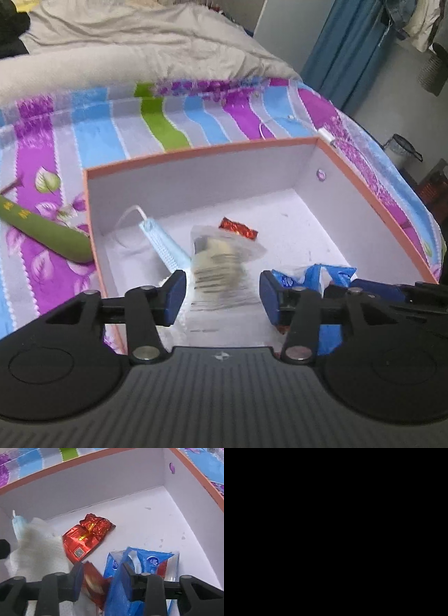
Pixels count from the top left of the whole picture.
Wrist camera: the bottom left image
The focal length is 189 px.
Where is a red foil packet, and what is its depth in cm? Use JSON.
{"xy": [86, 536], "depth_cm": 31.6}
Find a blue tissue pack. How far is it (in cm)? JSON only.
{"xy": [144, 564], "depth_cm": 20.1}
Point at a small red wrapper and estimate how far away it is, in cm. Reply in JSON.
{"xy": [95, 585], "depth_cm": 21.6}
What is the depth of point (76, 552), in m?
0.303
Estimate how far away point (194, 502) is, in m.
0.253
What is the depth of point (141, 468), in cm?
33.0
